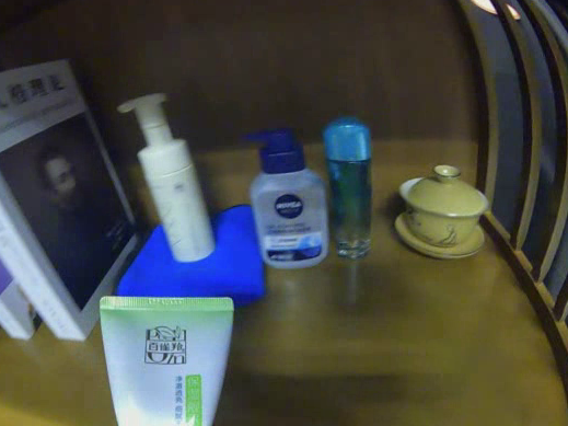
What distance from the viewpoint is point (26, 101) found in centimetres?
22.7

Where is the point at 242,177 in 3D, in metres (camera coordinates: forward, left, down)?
(0.408, 0.045, -0.046)

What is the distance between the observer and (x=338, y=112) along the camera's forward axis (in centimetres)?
36.7

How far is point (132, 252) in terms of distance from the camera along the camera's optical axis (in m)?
0.365

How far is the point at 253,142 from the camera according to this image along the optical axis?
388 millimetres

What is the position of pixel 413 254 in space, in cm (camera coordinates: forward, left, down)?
(34.3, -13.1, 3.9)

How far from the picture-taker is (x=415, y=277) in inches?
12.22

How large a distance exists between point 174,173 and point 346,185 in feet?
0.477

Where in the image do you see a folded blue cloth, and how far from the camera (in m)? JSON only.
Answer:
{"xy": [229, 261], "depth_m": 0.318}

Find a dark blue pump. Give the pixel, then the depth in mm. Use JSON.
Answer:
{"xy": [280, 152], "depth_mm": 282}

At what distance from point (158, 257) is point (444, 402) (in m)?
0.293

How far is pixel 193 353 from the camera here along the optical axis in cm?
10.0

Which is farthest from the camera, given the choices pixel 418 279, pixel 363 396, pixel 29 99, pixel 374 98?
pixel 374 98

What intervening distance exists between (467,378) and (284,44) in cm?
36.1

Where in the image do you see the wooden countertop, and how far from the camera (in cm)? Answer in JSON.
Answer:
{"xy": [404, 398], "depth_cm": 19.6}

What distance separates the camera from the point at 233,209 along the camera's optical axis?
1.383ft

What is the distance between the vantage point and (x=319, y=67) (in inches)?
13.51

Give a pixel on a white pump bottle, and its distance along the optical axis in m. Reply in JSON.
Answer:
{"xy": [172, 184], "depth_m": 0.300}

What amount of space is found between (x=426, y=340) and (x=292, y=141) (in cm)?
20.0

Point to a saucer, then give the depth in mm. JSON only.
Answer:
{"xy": [442, 246], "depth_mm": 320}

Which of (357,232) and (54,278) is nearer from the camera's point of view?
(54,278)

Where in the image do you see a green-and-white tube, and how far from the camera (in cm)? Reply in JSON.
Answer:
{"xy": [165, 419], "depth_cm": 9.2}

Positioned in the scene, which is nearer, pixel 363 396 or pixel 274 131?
pixel 363 396
